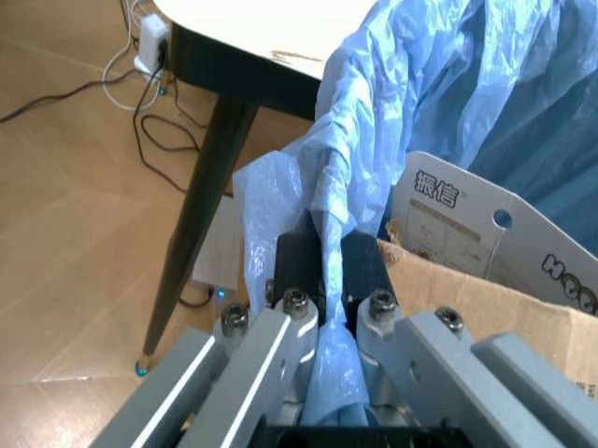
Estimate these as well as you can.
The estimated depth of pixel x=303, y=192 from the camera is 13.1 cm.
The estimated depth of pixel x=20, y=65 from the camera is 92.5 cm.
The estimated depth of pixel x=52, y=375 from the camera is 68.0 cm.
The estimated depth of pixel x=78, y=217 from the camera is 83.2 cm.
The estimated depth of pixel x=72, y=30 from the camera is 105.7 cm.
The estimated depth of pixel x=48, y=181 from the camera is 83.3 cm.
